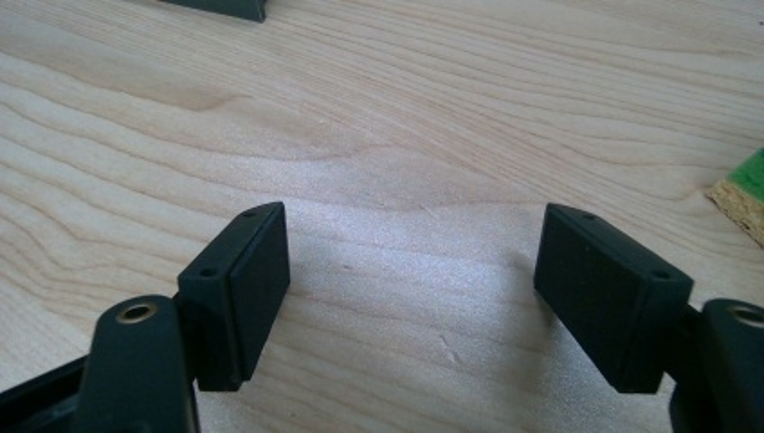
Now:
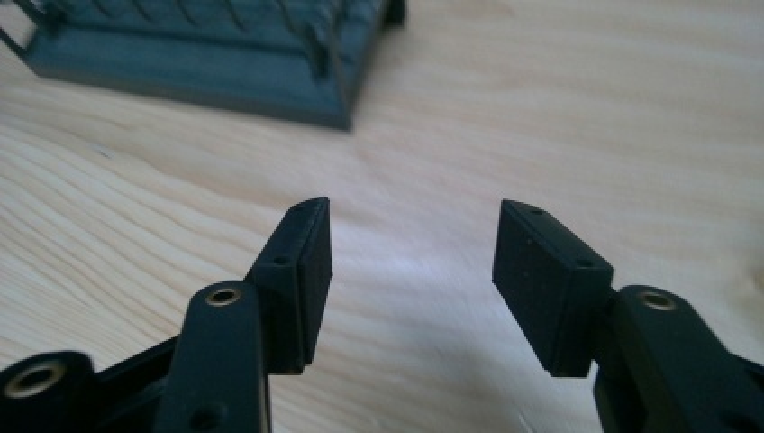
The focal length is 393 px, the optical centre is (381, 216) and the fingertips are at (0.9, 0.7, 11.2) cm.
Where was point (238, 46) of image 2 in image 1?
out of view
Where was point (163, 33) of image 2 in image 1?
out of view
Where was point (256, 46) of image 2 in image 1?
out of view
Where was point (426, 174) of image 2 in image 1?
[352, 70]
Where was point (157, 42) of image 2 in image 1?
out of view
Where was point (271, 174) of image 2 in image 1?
[156, 61]
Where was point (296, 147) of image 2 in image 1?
[191, 33]
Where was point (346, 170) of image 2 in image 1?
[255, 63]
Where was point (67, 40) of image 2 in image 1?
out of view
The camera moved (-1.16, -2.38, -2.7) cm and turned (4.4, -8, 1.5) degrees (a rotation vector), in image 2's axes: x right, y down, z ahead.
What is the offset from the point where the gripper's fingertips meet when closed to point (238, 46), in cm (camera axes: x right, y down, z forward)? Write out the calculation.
In image 1: out of view, so can't triangulate
Depth by eye ≈ 20.6 cm
Right of the camera = (x - centre x) · depth / focal length = (238 - 381) · 20.6 / 393 = -7.5 cm
Down from the camera = (y - centre y) · depth / focal length = (46 - 216) · 20.6 / 393 = -8.9 cm
From the fingertips = (right, down, depth) - fingertips = (-7.5, -8.9, 20.6) - (0.9, 0.7, 11.2) = (-8.4, -9.6, 9.4) cm
Would the fingertips close on that exact spot? no
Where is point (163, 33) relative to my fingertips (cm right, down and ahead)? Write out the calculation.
In image 1: out of view, so can't triangulate
Depth by eye ≈ 21.8 cm
Right of the camera = (x - centre x) · depth / focal length = (163 - 381) · 21.8 / 393 = -12.1 cm
Down from the camera = (y - centre y) · depth / focal length = (33 - 216) · 21.8 / 393 = -10.2 cm
From the fingertips = (right, down, depth) - fingertips = (-12.1, -10.2, 21.8) - (0.9, 0.7, 11.2) = (-13.0, -10.9, 10.6) cm
Would the fingertips close on that exact spot? no
